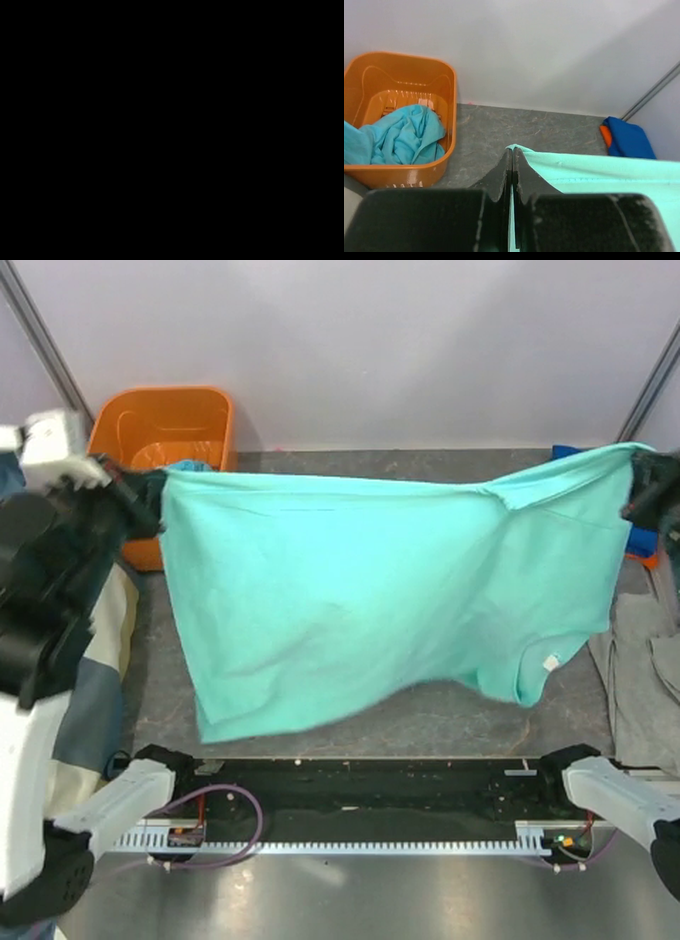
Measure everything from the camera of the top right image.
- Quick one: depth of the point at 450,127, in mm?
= 562
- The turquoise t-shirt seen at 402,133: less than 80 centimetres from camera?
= yes
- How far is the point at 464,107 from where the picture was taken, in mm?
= 785
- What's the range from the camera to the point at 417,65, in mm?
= 644
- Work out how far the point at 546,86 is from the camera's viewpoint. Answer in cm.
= 81.9
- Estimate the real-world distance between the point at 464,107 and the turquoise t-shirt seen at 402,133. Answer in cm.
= 27.9
